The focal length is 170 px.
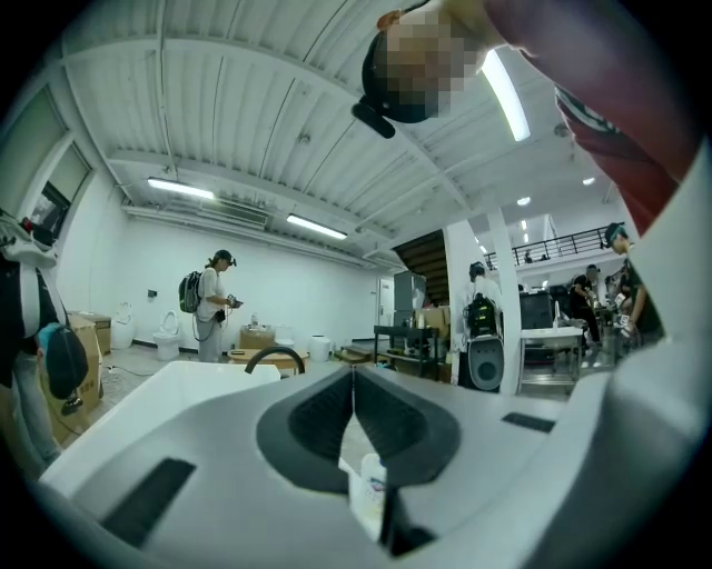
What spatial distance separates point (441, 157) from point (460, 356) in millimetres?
2366

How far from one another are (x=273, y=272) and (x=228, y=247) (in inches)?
41.58

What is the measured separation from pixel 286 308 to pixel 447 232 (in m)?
3.522

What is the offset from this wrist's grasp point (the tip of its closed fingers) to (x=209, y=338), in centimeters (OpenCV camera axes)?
(-158.7, 54.3, 128.8)

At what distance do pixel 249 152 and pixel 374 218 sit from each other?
7.472 feet

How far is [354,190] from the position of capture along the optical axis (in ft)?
7.569

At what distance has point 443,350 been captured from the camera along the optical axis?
2.361 metres

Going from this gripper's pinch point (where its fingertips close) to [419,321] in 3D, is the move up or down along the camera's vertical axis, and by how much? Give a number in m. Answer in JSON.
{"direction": "down", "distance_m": 0.572}

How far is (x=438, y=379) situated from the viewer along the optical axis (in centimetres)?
221.5

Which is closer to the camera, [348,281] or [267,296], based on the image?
[267,296]

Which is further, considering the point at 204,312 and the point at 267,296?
the point at 267,296

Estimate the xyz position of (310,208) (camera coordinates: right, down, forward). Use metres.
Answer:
(-0.726, -1.221, 2.496)

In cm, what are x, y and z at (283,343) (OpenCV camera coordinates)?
(-132.8, 111.0, 278.5)

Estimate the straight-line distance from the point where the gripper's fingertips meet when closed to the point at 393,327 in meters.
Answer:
2.607

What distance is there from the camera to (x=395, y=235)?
3.384 metres

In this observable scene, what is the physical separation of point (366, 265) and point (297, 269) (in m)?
1.819

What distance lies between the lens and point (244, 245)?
117.69 inches

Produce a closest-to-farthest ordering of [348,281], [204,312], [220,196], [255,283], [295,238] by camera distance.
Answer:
1. [204,312]
2. [220,196]
3. [255,283]
4. [295,238]
5. [348,281]

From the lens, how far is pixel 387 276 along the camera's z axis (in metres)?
5.213

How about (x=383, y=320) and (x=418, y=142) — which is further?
(x=383, y=320)

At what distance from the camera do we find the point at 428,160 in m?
1.486

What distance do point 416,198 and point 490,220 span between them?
3.802 feet

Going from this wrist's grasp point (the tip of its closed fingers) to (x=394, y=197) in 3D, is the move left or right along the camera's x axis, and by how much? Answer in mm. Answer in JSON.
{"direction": "right", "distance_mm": 599}

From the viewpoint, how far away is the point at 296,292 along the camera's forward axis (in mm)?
3578

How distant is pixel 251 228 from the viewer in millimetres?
2790

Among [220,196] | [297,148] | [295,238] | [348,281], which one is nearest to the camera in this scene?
[297,148]

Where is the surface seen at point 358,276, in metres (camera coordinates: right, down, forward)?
(0.085, -0.212, 4.746)
